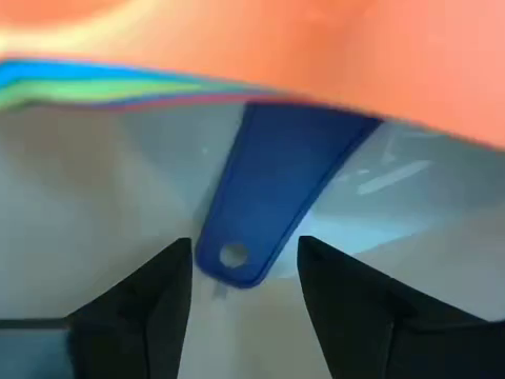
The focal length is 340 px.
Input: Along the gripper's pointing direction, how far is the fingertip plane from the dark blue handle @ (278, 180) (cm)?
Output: 1.9 cm.
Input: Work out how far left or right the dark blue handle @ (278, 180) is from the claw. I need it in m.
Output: Right: 0.013 m.
